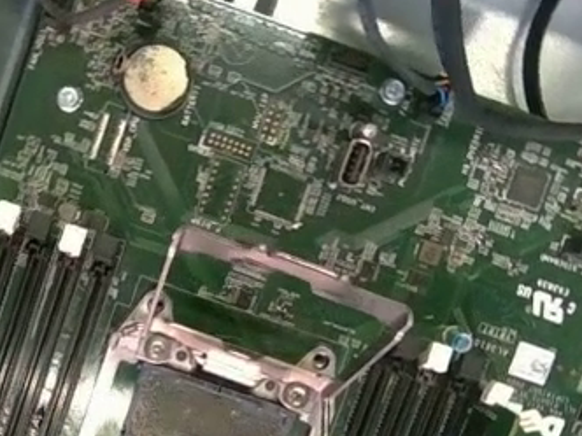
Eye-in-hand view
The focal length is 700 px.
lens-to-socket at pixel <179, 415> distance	21.6 cm
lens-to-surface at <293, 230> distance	22.5 cm
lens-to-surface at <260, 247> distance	22.1 cm
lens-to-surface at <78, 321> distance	21.0 cm
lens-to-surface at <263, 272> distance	22.3 cm
